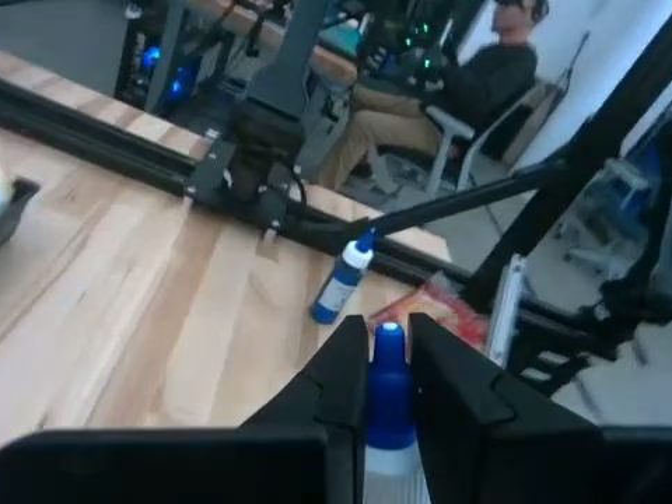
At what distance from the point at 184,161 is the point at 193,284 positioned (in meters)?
0.21

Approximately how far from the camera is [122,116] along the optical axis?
65.5cm

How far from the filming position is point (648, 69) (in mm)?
504

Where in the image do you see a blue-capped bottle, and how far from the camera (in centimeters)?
(387, 399), 9.3 centimeters

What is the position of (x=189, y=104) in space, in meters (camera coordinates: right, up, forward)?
(-0.788, 0.797, 2.471)

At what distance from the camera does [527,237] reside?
2.004 feet

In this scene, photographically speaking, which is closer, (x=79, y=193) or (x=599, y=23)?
(x=79, y=193)

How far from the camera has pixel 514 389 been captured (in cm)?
6.7

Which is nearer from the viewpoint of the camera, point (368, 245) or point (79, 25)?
point (368, 245)

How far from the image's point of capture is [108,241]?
45.3 cm

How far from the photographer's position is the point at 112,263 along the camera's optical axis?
0.43 meters

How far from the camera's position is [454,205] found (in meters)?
0.59

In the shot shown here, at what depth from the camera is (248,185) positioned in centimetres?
55.7

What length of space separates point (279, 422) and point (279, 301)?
43.9cm

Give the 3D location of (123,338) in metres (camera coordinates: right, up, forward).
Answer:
(-0.173, -0.070, 0.374)

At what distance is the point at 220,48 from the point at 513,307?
2516mm

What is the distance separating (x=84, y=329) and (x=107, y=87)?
2578 millimetres

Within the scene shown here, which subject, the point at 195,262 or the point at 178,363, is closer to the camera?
the point at 178,363
